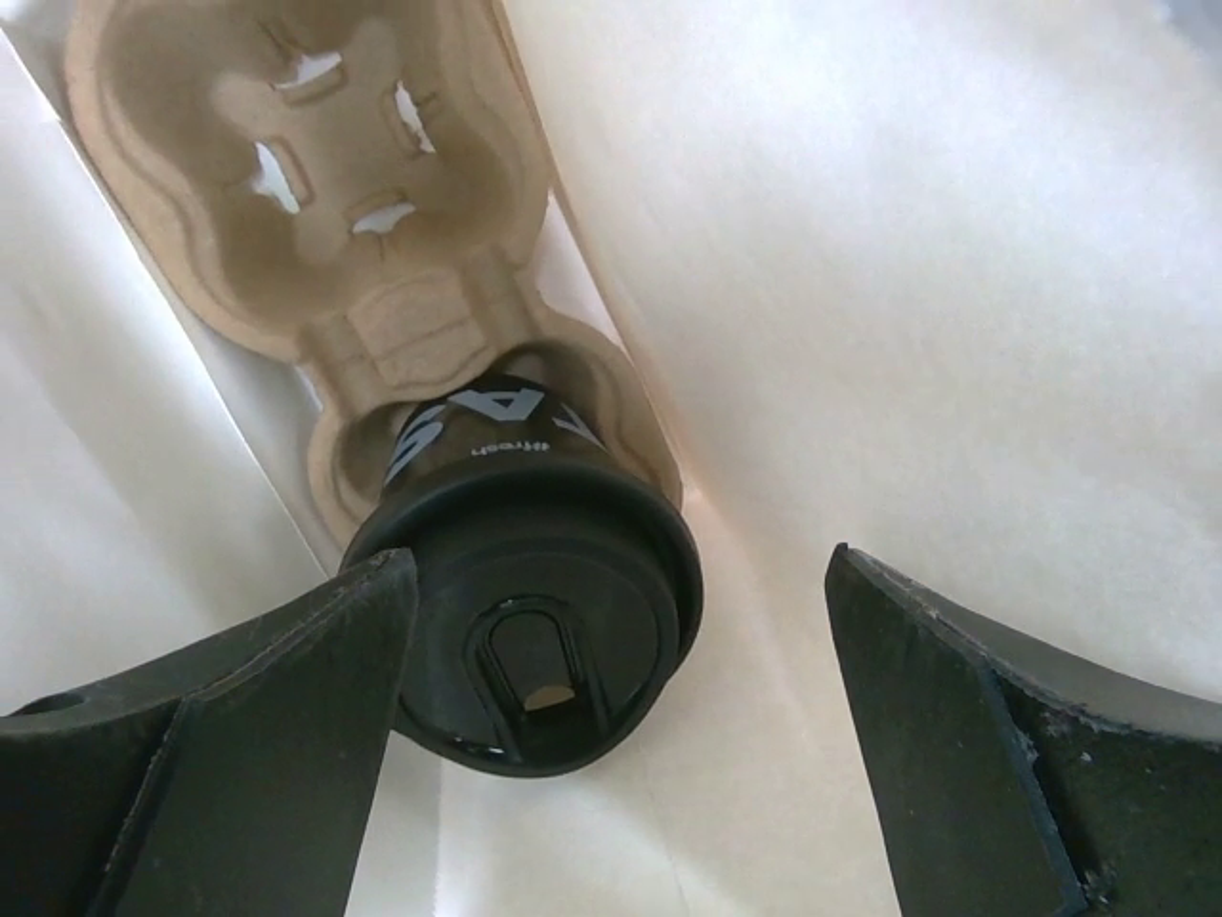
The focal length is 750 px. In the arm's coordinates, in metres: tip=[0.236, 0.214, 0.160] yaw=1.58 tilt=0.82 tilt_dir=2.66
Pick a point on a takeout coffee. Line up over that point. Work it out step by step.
Takeout coffee: at (545, 612)
Where the gripper would land: (570, 531)
Offset right in the image: about -0.006 m
Offset up in the image: about -0.019 m
Image right, in the arm's axes = (cos(yaw), sin(yaw)) = (cos(1.58), sin(1.58)) = (-0.009, 1.000)
Image up, in the arm's axes = (-sin(yaw), cos(yaw)) = (-1.000, -0.009)
Move = offset right * image right + offset up * image up = -0.006 * (-0.009, 1.000) + (-0.019) * (-1.000, -0.009) = (0.019, -0.006) m
Target = tip + move = (0.236, 0.214) + (0.019, -0.006) = (0.255, 0.208) m
Length of the move = sqrt(0.019^2 + (-0.006)^2) = 0.01992 m
Already lined up (within 0.02 m)? 0.01992 < 0.02, so yes
